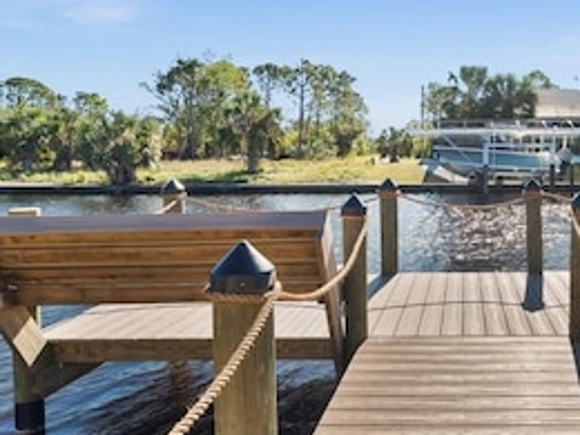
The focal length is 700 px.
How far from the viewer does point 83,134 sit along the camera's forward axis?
39409 mm

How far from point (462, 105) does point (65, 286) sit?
1678 inches

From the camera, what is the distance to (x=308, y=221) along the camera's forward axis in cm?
424

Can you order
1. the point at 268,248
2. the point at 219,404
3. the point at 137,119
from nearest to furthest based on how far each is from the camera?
the point at 219,404, the point at 268,248, the point at 137,119

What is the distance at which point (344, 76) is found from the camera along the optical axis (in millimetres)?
54333

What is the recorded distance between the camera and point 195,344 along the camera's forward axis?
5.99 metres

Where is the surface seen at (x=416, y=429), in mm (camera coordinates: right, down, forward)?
(743, 1219, 4076)

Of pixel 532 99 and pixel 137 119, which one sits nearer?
pixel 137 119

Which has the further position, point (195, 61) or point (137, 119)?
point (195, 61)

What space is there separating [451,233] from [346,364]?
45.4 feet

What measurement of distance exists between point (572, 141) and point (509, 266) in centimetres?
3242

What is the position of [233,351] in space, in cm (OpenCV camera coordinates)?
(-18, 47, 267)

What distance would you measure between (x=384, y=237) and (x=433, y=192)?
21476mm

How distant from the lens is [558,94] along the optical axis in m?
45.7

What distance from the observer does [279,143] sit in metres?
42.8

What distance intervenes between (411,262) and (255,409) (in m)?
12.2

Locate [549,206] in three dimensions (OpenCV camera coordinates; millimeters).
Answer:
(9085, -343, 23242)

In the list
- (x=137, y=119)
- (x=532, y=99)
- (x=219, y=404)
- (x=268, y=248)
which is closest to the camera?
(x=219, y=404)

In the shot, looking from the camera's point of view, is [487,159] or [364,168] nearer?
[487,159]

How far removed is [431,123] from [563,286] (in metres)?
38.3

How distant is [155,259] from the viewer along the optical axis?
4851 millimetres

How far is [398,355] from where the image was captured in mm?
5325

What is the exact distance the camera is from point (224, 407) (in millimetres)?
2665
